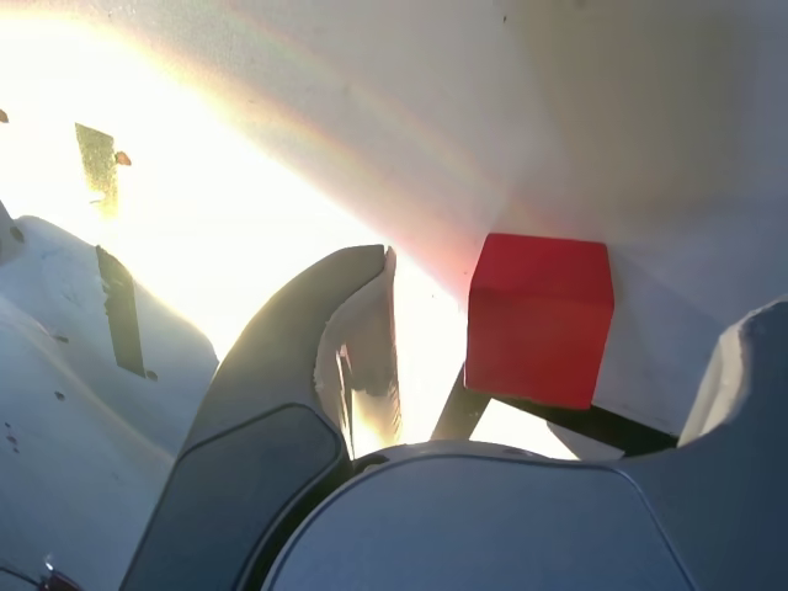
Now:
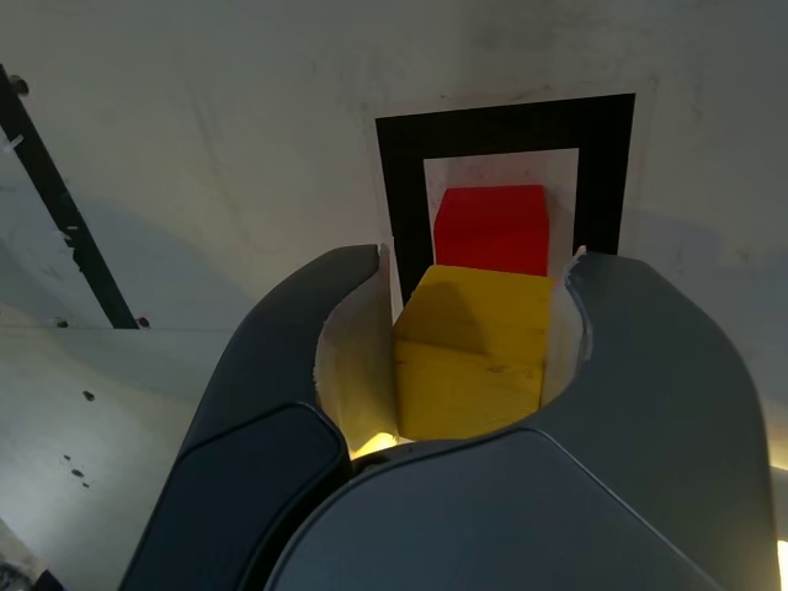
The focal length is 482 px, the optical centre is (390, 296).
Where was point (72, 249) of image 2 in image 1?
[106, 295]
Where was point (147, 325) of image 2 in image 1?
[154, 378]
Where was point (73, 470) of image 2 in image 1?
[9, 434]
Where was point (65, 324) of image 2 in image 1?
[66, 340]
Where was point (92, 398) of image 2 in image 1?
[64, 398]
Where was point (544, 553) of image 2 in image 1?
on the gripper
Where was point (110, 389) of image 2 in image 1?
[86, 401]
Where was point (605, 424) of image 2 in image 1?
on the gripper
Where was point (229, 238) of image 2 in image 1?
hidden
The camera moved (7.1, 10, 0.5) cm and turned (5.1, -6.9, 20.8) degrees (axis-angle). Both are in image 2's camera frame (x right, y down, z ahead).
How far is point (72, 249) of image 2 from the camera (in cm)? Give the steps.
In image 1: (106, 295)
Lens distortion: small
Without the rotation = (106, 295) rotated by (-5.1, 6.9, -20.8) degrees = (200, 422)
Shift in y = 422 − 249 = 173 px
Pixels from centre = 422 − 296 = 126 px
Depth = (focal length × move down − pixels from centre × move ahead) ÷ shift = (482 × 10 − 126 × 0.5) ÷ 173 = (4820 − 63) ÷ 173 = 4757 ÷ 173 = 27.5 cm
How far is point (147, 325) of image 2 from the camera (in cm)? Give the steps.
In image 1: (154, 378)
Lens distortion: small
Without the rotation = (154, 378) rotated by (-5.1, 6.9, -20.8) degrees = (266, 485)
Shift in y = 485 − 325 = 160 px
Pixels from centre = 485 − 296 = 189 px
Depth = (focal length × move down − pixels from centre × move ahead) ÷ shift = (482 × 10 − 189 × 0.5) ÷ 160 = (4820 − 94.5) ÷ 160 = 4725.5 ÷ 160 = 29.5 cm
